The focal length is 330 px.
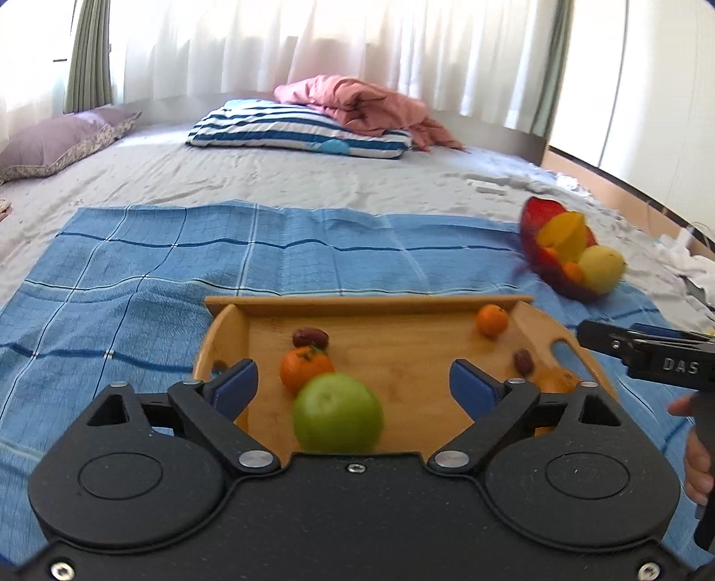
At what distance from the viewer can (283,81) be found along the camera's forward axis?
4.001ft

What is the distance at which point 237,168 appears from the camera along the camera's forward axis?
28.14 inches

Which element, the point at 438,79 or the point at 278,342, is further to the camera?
the point at 438,79

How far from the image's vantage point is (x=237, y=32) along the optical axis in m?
1.047

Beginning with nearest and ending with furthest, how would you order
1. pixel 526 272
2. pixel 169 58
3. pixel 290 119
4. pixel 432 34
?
pixel 526 272 → pixel 290 119 → pixel 169 58 → pixel 432 34

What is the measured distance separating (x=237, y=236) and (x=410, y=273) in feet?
0.742

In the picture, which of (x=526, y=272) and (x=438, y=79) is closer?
(x=526, y=272)

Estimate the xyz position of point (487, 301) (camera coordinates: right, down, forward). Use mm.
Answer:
(148, 22, 358)

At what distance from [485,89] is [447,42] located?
1.007 ft

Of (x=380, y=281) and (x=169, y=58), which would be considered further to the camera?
(x=169, y=58)

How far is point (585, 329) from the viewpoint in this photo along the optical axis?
0.181 metres

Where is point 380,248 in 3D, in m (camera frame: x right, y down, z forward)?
(0.033, -0.045, 0.458)

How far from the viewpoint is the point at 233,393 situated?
4.46 inches

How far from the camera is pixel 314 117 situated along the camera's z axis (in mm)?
913

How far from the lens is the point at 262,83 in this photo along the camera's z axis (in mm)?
1199

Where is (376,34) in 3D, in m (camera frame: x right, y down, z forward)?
(0.087, -1.100, 1.189)

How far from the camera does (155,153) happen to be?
0.789 m

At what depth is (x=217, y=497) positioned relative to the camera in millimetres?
46

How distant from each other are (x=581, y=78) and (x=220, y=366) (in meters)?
1.765

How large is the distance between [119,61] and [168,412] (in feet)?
5.381

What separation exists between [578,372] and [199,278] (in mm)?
402

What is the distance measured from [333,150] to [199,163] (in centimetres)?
37.5

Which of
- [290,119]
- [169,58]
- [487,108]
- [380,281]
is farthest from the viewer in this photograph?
[487,108]
